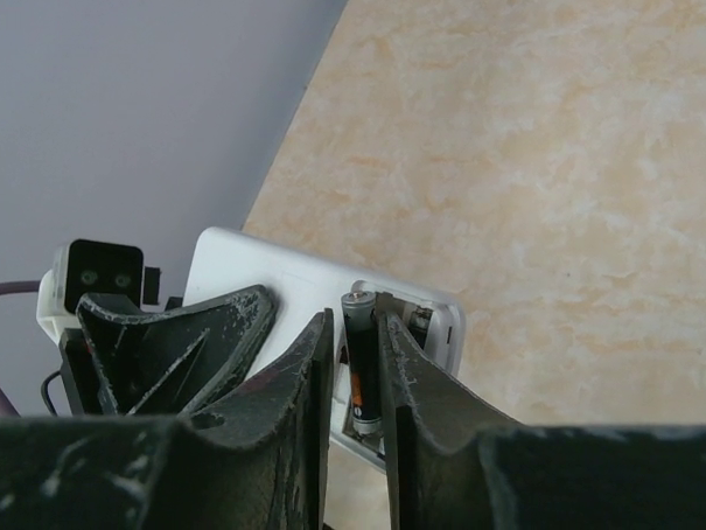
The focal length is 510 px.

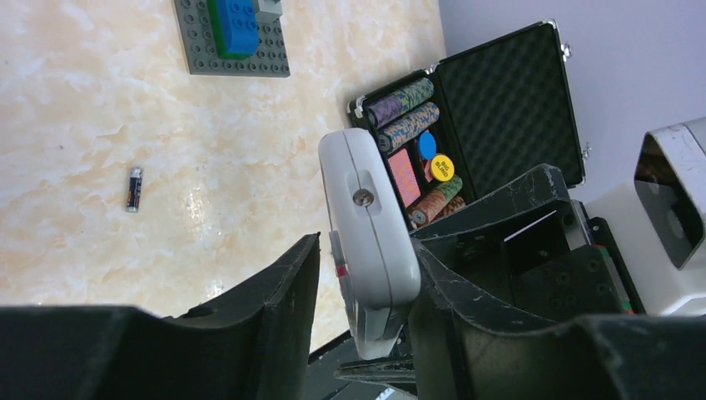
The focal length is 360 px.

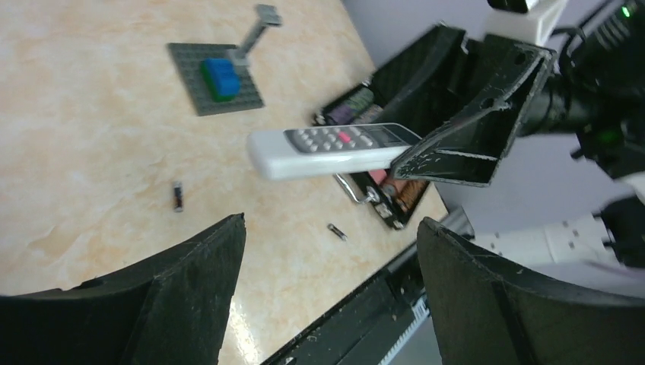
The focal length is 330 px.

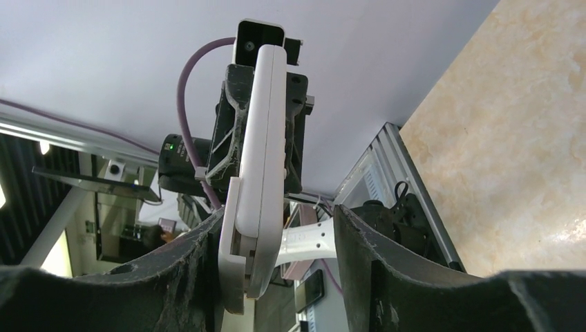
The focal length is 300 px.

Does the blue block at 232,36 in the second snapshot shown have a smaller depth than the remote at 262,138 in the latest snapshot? No.
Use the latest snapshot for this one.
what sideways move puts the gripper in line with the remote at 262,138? Left: 0.008 meters.
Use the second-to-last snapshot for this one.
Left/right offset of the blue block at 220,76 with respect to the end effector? Left: 0.165 meters.
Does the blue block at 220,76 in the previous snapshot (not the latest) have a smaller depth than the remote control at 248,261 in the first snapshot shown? No.
